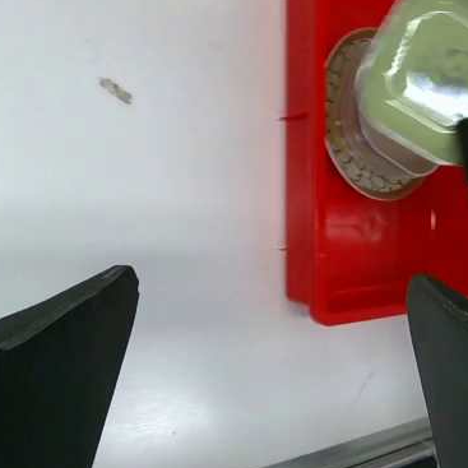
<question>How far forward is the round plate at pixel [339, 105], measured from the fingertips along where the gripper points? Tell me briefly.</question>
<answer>36.3 centimetres forward.</answer>
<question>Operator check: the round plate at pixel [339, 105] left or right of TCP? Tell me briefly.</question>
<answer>Should be right.</answer>
